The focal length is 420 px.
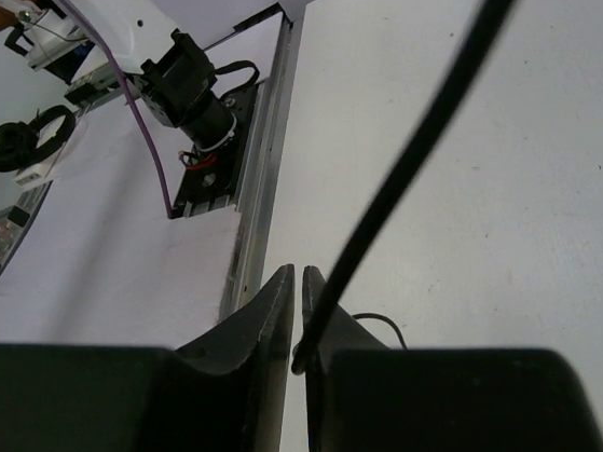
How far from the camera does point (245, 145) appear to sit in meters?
0.541

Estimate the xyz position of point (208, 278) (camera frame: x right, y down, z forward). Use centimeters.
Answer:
(-9.4, 5.4, 43.4)

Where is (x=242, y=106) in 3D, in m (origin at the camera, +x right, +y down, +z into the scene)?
(-0.083, -0.168, 0.596)

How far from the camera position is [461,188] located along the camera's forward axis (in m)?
0.339

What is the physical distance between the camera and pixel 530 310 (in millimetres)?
261

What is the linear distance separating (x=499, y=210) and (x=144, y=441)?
0.324 metres

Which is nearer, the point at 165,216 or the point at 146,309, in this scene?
the point at 146,309

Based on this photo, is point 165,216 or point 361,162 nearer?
point 361,162

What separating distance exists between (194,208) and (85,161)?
0.407m

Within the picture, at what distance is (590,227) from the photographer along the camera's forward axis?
0.270 metres

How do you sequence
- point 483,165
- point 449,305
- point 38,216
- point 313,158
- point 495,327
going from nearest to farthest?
point 495,327
point 449,305
point 483,165
point 313,158
point 38,216

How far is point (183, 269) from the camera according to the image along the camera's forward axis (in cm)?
46.4

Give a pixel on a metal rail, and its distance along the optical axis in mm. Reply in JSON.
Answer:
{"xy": [254, 233], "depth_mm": 450}

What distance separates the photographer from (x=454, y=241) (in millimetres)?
316

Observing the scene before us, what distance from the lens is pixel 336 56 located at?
1.819ft

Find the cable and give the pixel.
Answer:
[424, 136]

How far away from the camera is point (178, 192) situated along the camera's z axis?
1.844 feet

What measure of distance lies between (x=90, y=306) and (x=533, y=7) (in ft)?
1.948

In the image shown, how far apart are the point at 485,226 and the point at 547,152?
7.7 cm
